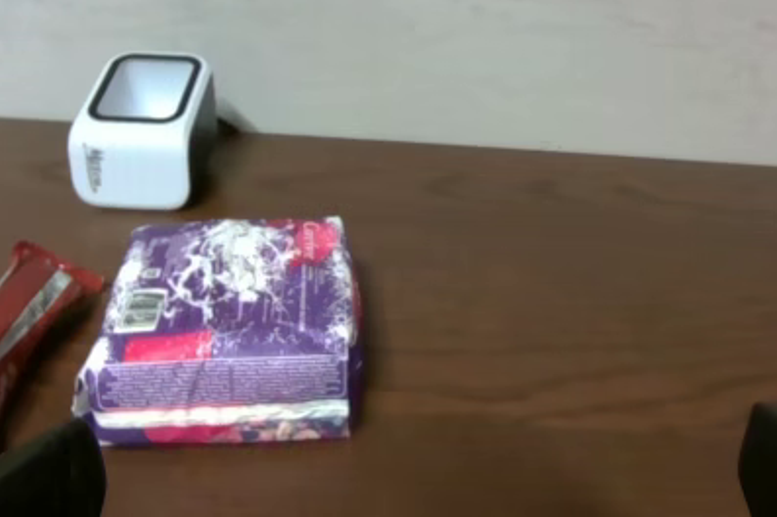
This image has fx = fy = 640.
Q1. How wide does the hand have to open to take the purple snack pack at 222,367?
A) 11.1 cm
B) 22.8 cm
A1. A

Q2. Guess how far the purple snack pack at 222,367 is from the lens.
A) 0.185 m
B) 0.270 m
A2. B

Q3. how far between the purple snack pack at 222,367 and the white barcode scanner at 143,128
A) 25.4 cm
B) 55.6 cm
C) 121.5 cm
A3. A

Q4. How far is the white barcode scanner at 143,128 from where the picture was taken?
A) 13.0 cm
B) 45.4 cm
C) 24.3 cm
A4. B

